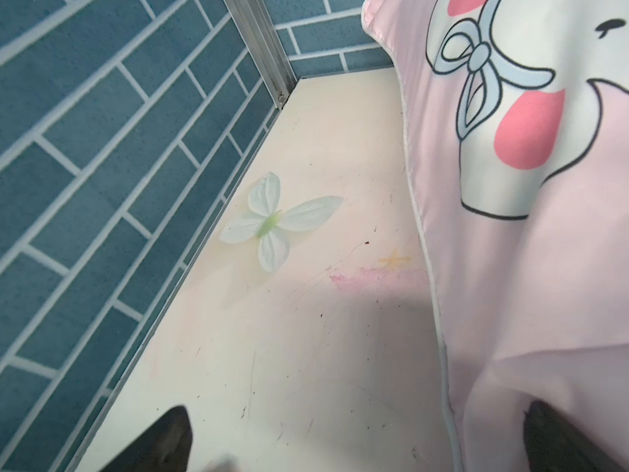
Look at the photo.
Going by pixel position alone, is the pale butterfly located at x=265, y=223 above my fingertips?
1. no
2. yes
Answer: 2
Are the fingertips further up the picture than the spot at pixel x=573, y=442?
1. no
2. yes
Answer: 2
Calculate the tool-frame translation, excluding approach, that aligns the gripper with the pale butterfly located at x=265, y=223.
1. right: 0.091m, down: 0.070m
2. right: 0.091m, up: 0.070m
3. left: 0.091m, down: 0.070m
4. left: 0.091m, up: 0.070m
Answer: 3
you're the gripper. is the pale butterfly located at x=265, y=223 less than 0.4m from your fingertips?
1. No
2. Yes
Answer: 2
